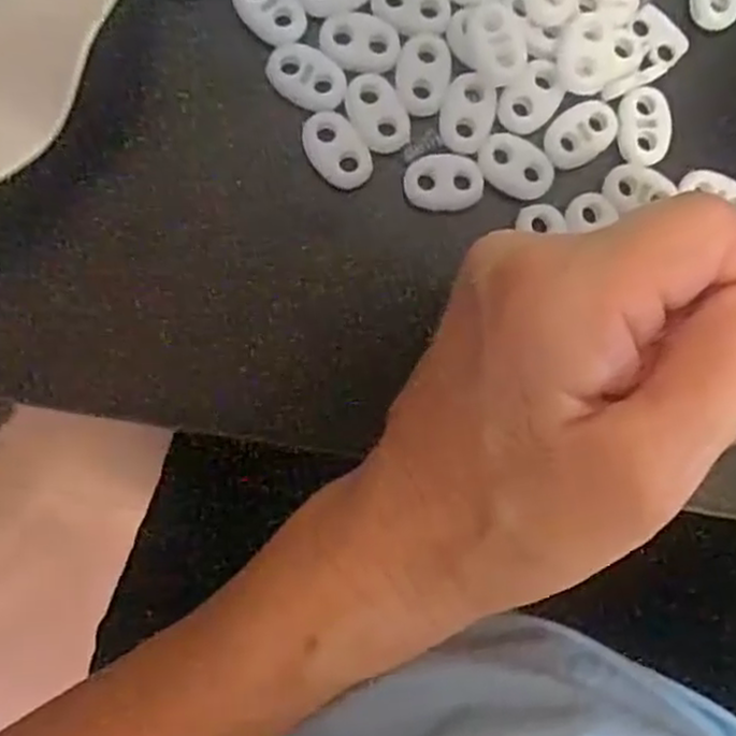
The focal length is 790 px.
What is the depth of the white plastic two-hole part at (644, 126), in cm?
22.8
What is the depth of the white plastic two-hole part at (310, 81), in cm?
21.9
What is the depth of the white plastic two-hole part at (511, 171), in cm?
22.5
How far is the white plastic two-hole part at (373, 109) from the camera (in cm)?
22.1
